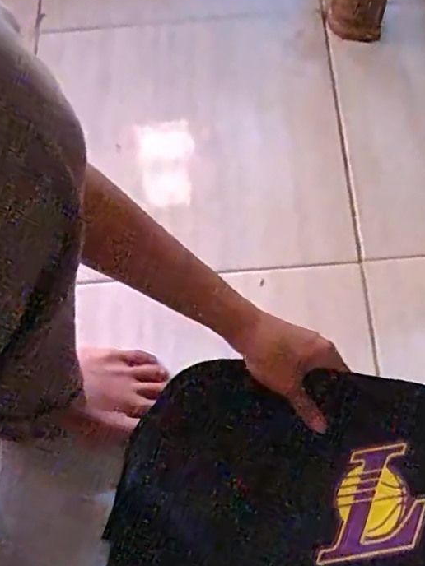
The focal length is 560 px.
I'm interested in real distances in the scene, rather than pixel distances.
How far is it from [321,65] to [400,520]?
60.4 centimetres

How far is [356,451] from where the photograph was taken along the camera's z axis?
19.99 inches

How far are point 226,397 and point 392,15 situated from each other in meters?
0.669

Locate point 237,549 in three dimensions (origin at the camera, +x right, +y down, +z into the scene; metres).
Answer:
(0.024, 0.257, 0.506)

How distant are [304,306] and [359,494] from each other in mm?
213

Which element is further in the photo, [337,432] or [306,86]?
[306,86]

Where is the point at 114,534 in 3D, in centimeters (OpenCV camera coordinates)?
(-9.4, 24.6, 52.3)

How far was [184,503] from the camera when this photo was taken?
530 millimetres

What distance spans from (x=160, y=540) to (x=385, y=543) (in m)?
0.212

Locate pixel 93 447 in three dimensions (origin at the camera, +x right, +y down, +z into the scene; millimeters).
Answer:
(-117, 169, 550)

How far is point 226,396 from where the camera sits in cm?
54.7

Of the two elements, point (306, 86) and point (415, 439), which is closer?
point (415, 439)

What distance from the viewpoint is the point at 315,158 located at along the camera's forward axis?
2.535 ft

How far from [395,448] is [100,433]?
0.288 meters

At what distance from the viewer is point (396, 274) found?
62.5 cm

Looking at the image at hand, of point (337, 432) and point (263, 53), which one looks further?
point (263, 53)

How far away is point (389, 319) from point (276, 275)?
0.136 metres

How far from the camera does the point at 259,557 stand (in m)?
0.499

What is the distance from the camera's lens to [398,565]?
1.549 ft

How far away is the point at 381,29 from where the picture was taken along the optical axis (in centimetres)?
91.7

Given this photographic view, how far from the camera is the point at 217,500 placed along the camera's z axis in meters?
0.527
